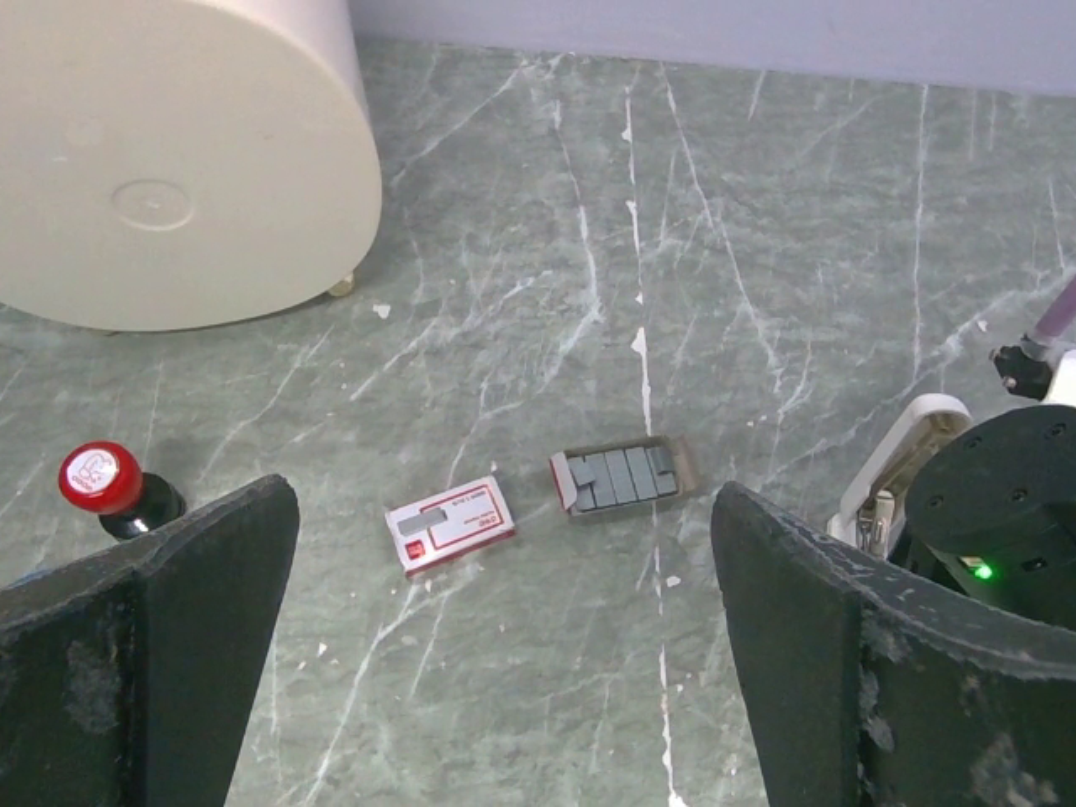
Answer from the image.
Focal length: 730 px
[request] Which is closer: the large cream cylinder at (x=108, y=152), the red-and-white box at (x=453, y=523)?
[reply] The large cream cylinder, by the look of it.
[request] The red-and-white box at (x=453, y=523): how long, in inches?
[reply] Around 3 in long.
